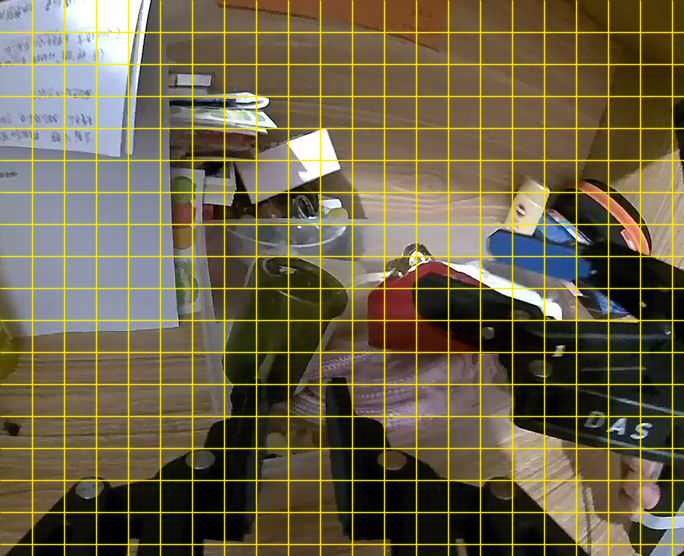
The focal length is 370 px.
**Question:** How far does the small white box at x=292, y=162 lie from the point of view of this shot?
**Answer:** About 254 millimeters.

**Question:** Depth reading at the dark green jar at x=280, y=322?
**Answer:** About 134 millimeters.

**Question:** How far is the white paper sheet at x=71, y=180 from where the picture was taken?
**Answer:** About 153 millimeters.

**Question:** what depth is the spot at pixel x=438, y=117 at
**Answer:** About 350 millimeters.

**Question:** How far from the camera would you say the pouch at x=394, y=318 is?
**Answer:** About 150 millimeters.

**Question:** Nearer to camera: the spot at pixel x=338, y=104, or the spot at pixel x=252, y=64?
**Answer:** The spot at pixel x=252, y=64.

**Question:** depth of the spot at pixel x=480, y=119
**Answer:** About 365 millimeters.

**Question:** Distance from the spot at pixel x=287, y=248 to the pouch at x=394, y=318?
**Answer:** About 122 millimeters.

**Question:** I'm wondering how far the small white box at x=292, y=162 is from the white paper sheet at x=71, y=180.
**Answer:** About 151 millimeters.

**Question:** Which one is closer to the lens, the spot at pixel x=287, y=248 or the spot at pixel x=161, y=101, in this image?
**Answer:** The spot at pixel x=161, y=101.

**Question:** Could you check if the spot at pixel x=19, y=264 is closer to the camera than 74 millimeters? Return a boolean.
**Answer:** False

